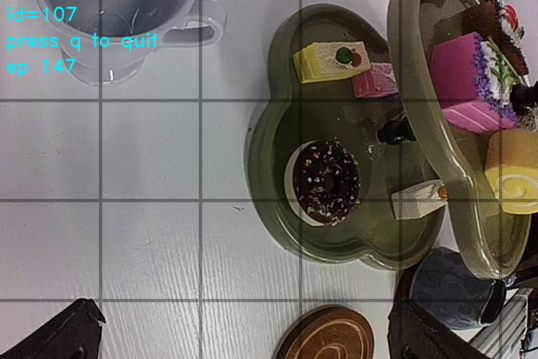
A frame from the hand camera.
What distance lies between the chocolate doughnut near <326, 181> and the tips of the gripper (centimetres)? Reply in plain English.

From the fingertips, the distance to the chocolate doughnut near <326, 181> comes to 17.8 cm.

